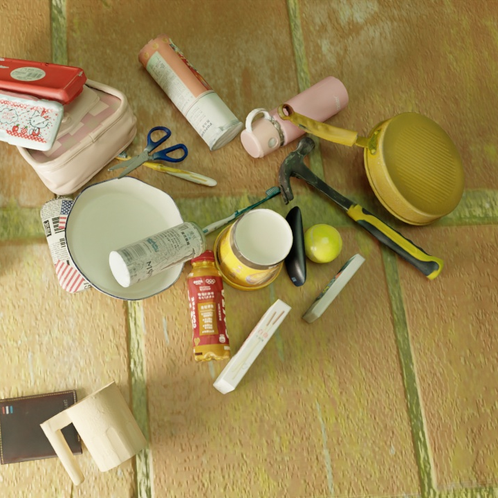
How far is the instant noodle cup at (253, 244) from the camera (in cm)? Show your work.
Edge pixels: (252, 209), (252, 290)
Actual size across the line of sight ≈ 13.0 cm
Size in pixels = 290 - 209 = 81 px
Focal length ≈ 630 px
Distance from the camera = focal length * actual size / size in pixels = 630 * 13.0 / 81 = 101.1 cm
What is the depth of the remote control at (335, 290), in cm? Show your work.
Edge pixels: (360, 254), (305, 321)
Actual size across the line of sight ≈ 14.2 cm
Size in pixels = sqrt((360 - 305)^2 + (321 - 254)^2) = 87 px
Distance from the camera = focal length * actual size / size in pixels = 630 * 14.2 / 87 = 102.8 cm
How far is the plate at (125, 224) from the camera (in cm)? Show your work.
Edge pixels: (124, 177), (123, 300)
Actual size across the line of sight ≈ 19.7 cm
Size in pixels = sqrt((124 - 123)^2 + (300 - 177)^2) = 123 px
Distance from the camera = focal length * actual size / size in pixels = 630 * 19.7 / 123 = 100.9 cm
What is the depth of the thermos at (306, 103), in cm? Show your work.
Edge pixels: (240, 141), (346, 88)
Actual size across the line of sight ≈ 20.6 cm
Size in pixels = sqrt((346 - 240)^2 + (141 - 88)^2) = 119 px
Distance from the camera = focal length * actual size / size in pixels = 630 * 20.6 / 119 = 109.1 cm
